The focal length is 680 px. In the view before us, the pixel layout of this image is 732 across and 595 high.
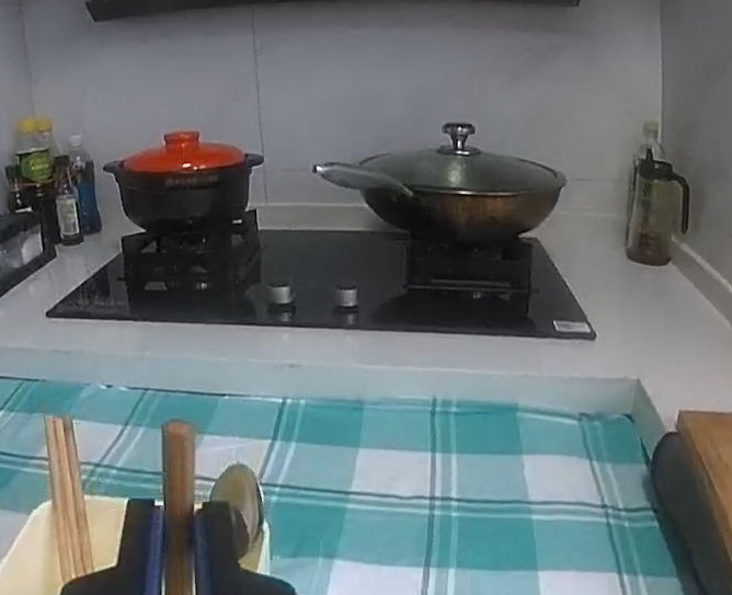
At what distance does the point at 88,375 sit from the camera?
2.582 ft

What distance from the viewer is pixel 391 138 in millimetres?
1249

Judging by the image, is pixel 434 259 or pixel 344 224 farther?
pixel 344 224

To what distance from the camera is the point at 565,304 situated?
92.4 cm

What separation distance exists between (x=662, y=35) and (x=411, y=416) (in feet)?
2.965

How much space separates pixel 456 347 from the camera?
80.6 cm

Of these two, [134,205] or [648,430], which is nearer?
[648,430]

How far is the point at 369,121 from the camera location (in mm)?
1237

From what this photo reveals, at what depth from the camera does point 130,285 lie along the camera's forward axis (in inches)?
38.02

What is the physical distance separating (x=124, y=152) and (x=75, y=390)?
66.0 centimetres

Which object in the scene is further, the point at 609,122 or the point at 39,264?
the point at 609,122

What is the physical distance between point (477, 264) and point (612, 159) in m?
0.466

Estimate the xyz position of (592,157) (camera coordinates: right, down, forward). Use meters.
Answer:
(0.446, -0.265, 1.229)

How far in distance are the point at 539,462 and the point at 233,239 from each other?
1.954ft

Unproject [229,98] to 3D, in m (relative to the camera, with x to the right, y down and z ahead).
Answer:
(-0.246, -0.383, 1.231)

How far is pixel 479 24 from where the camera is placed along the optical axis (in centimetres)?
116.2

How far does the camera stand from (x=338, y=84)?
121.6cm

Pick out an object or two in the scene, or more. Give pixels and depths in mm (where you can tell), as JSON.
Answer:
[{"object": "wok", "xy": [448, 194], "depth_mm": 864}, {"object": "metal spoon", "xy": [241, 496]}, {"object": "stove", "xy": [327, 283]}, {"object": "cream utensil holder", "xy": [27, 585], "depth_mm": 358}, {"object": "red-lidded pot", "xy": [179, 185], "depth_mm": 941}, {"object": "teal checked cloth", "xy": [460, 547], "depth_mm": 562}]
